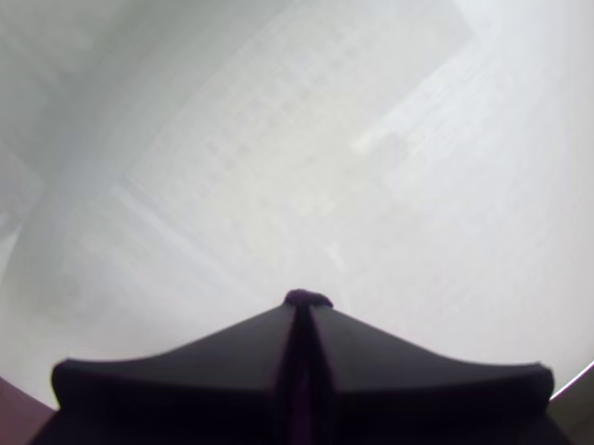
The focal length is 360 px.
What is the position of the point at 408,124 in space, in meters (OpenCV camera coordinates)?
(0.122, -0.107, 0.370)

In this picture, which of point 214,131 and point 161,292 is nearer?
point 214,131

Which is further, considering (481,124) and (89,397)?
(481,124)

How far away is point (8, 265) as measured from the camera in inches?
14.10

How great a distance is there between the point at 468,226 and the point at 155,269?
16.20 inches

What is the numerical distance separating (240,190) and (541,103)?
0.404m

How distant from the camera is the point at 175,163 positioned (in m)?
0.347

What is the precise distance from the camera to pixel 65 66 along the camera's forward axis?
10.79 inches

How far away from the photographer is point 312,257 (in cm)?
43.4

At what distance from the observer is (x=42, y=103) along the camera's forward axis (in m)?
0.285

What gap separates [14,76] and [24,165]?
100 millimetres

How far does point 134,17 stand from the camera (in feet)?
0.881

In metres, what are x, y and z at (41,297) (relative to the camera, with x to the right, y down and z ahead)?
(-0.347, 0.103, 0.390)

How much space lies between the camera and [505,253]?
49.8 centimetres

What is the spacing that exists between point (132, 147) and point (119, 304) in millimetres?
211

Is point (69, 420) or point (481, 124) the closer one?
point (69, 420)

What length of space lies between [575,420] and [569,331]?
1.135m

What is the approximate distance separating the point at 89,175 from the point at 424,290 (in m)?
0.466

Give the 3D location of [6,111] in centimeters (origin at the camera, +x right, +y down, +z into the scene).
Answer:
(-31.1, -11.7, 27.7)

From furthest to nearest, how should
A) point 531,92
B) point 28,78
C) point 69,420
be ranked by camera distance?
point 531,92 → point 28,78 → point 69,420

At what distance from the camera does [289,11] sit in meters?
0.294

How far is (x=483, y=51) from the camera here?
337 millimetres

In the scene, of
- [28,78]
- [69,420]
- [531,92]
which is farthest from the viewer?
[531,92]
